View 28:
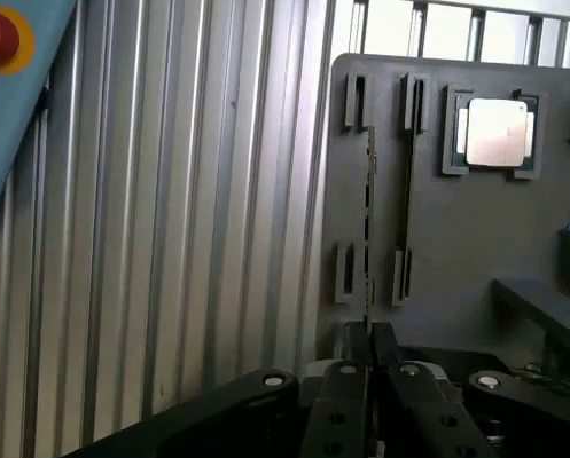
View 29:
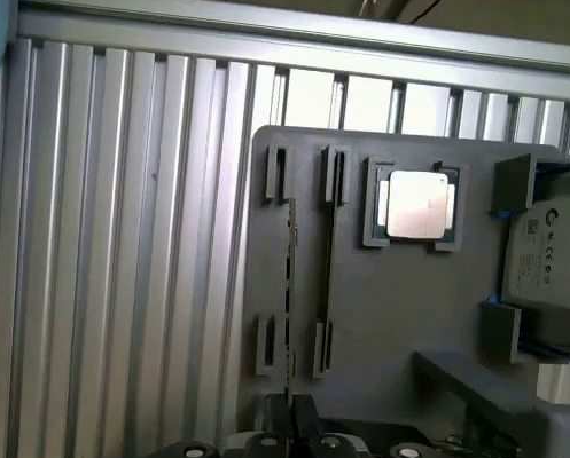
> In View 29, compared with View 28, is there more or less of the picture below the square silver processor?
Less.
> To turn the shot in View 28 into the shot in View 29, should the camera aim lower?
No.
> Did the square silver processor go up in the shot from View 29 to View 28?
Yes.
